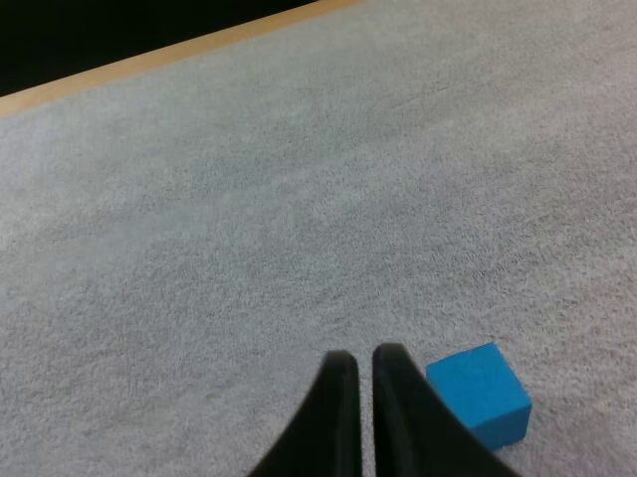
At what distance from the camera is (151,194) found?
489 mm

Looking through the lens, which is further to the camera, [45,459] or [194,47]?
[194,47]

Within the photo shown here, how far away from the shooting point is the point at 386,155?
0.470 metres

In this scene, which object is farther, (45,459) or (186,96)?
(186,96)

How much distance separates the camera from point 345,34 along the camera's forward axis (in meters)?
0.604

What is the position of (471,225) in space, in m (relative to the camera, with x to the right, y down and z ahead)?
(0.093, -0.016, 0.404)

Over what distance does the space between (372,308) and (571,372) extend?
11.7 centimetres

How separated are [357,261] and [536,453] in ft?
0.530

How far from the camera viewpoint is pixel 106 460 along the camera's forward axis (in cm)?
34.1

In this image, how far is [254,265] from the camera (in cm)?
41.7

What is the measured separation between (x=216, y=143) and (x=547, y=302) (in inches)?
11.98

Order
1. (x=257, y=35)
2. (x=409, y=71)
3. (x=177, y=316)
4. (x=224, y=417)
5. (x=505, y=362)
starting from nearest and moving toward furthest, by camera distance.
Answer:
1. (x=505, y=362)
2. (x=224, y=417)
3. (x=177, y=316)
4. (x=409, y=71)
5. (x=257, y=35)

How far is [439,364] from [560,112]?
0.867 ft

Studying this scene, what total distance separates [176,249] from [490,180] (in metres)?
0.230

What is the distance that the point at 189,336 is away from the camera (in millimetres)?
388

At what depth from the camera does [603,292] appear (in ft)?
1.143

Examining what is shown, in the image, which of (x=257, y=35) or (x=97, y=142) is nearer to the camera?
(x=97, y=142)

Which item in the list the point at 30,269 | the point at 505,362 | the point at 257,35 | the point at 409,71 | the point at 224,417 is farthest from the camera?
the point at 257,35

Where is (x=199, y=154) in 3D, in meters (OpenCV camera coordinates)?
(-0.111, -0.080, 0.512)

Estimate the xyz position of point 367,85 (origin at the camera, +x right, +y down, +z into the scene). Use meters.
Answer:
(0.033, -0.145, 0.539)

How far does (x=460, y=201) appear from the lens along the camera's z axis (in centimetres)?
42.1

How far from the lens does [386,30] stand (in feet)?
1.965

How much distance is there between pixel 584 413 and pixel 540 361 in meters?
0.035
